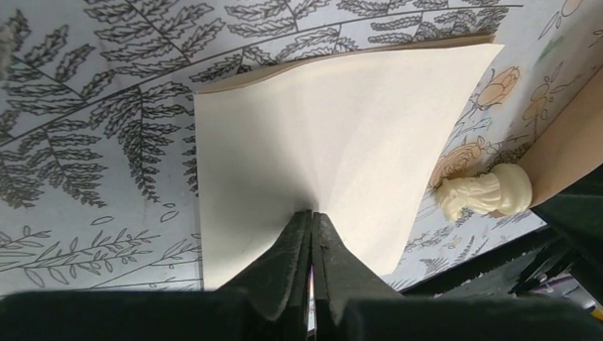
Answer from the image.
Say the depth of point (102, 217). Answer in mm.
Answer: about 107 millimetres
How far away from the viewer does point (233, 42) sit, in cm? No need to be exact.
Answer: about 9 centimetres
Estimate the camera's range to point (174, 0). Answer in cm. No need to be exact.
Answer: about 8 centimetres
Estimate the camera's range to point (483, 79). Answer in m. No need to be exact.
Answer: about 0.14 metres
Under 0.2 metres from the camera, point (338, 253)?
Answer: yes
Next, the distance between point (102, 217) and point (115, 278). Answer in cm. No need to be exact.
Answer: about 3 centimetres
